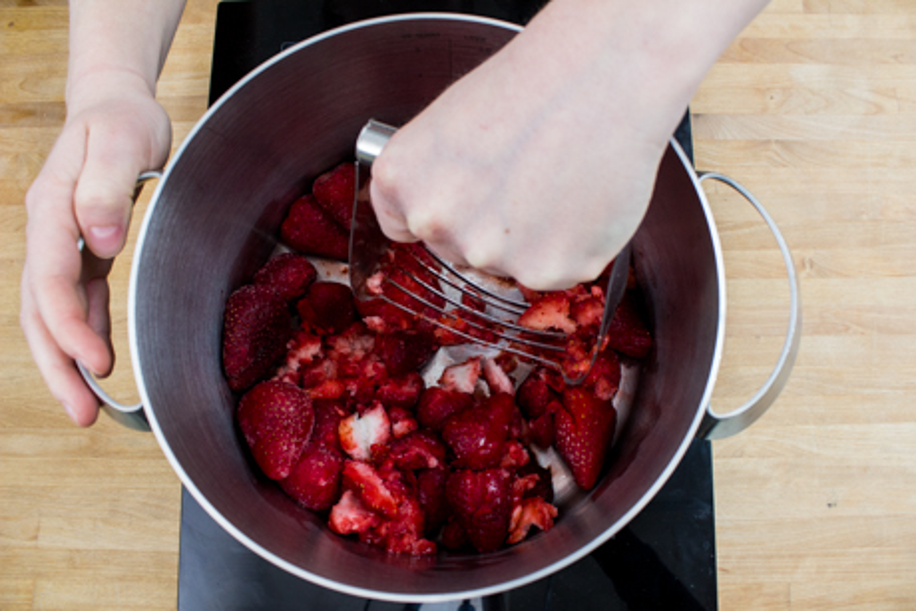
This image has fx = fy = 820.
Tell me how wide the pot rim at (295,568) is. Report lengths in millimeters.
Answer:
Somewhere near 237mm.
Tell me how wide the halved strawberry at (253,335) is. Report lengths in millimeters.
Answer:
Somewhere near 32mm.
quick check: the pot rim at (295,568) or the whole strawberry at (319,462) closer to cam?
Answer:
Should be the pot rim.
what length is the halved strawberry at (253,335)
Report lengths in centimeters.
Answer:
I'd guess 5.2cm.
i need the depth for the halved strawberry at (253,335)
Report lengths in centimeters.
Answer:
Roughly 41.0cm.
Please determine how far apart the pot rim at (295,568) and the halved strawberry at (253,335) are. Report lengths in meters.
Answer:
Somewhere around 0.124m.
